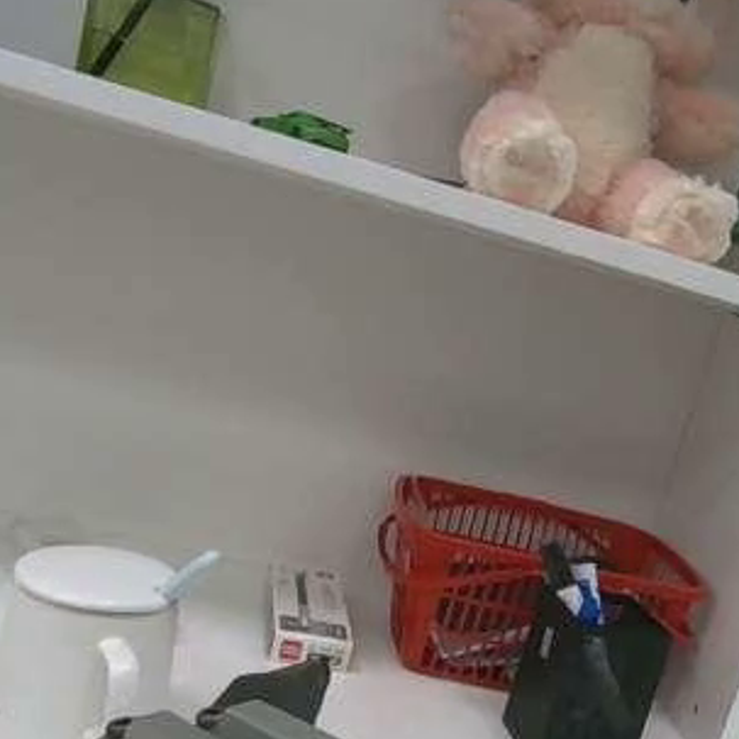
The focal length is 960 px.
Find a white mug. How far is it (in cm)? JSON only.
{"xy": [86, 652], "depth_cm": 47.0}
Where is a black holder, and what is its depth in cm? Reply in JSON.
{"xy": [584, 657], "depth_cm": 61.4}
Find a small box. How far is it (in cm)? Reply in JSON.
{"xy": [308, 610], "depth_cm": 72.3}
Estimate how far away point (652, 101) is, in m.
0.71
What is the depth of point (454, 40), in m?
0.68
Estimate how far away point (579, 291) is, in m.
0.84
